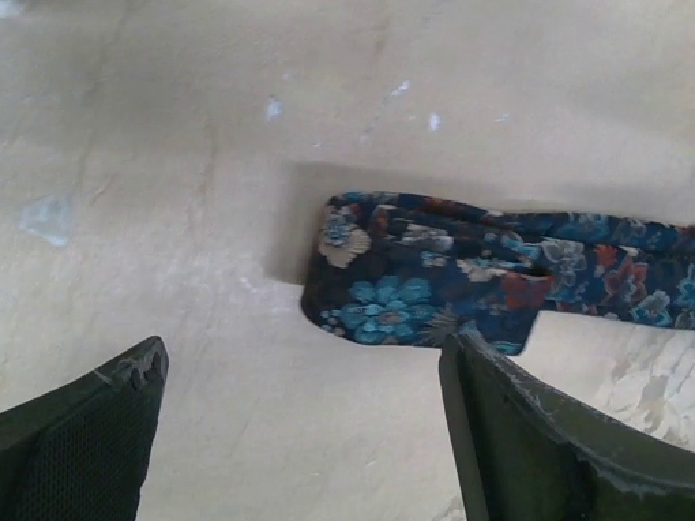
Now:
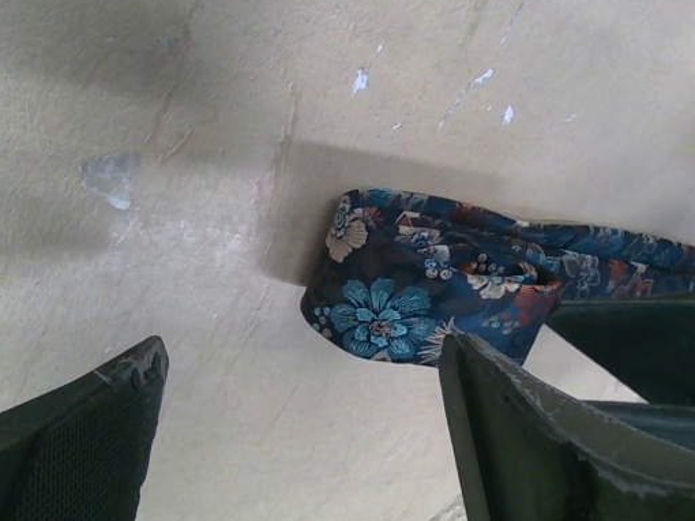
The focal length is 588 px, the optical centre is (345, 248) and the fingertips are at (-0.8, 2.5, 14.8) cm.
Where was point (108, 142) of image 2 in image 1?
[39, 188]
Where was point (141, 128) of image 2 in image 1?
[67, 173]
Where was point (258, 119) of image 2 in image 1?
[177, 153]
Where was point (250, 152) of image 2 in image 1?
[174, 183]
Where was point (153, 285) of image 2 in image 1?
[100, 312]
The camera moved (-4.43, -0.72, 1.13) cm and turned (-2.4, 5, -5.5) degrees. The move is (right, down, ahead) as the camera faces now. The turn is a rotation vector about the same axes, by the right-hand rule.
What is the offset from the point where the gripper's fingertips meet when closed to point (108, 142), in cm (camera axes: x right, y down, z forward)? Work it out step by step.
Same point in image 1: (39, 188)
Lens distortion: small
Corrected for the turn = (39, 188) rotated by (2.4, -5, 5.5) degrees = (-23, 126)
Shift in x = -23 - 108 = -131 px
Pixels from centre = -23 - 345 = -368 px
Depth = (focal length * move right - pixels from centre * move ahead) / shift = (588 * (-4.43) - (-368) * 1.13) / (-131) = (-2604.84 - (-415.84)) / (-131) = -2189 / (-131) = 16.7 cm
Right of the camera = (x - centre x) * depth / focal length = (108 - 345) * 16.7 / 588 = -6.7 cm
Down from the camera = (y - centre y) * depth / focal length = (142 - 248) * 16.7 / 588 = -3.0 cm
Offset = (right, down, depth) - fingertips = (-6.7, -3.0, 16.7) - (-0.8, 2.5, 14.8) = (-5.9, -5.5, 1.9) cm
Between the fingers? no
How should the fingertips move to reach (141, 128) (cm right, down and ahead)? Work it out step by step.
Same point in image 1: (67, 173)
Lens distortion: small
Corrected for the turn = (67, 173) rotated by (2.4, -5, 5.5) degrees = (9, 113)
Shift in x = 9 - 141 = -132 px
Pixels from centre = 9 - 345 = -336 px
Depth = (focal length * move right - pixels from centre * move ahead) / shift = (588 * (-4.43) - (-336) * 1.13) / (-132) = (-2604.84 - (-379.68)) / (-132) = -2225.16 / (-132) = 16.9 cm
Right of the camera = (x - centre x) * depth / focal length = (141 - 345) * 16.9 / 588 = -5.9 cm
Down from the camera = (y - centre y) * depth / focal length = (128 - 248) * 16.9 / 588 = -3.4 cm
Offset = (right, down, depth) - fingertips = (-5.9, -3.4, 16.9) - (-0.8, 2.5, 14.8) = (-5.1, -5.9, 2.1) cm
Between the fingers? no
